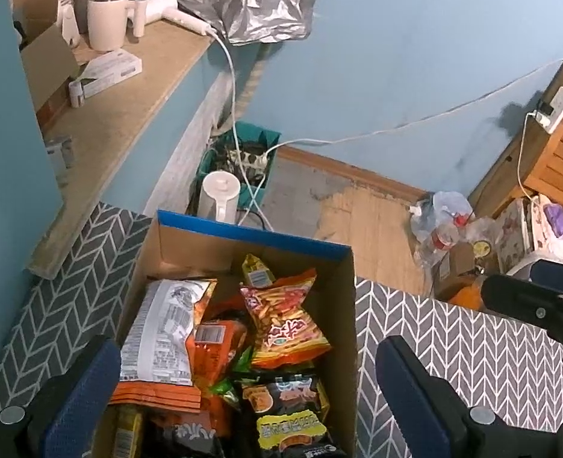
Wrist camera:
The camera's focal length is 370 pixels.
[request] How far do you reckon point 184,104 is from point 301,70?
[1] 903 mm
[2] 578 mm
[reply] [2]
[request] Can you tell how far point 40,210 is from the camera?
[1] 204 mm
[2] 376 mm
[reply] [2]
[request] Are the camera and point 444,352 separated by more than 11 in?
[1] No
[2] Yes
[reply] [2]
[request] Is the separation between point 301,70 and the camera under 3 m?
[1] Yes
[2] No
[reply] [1]
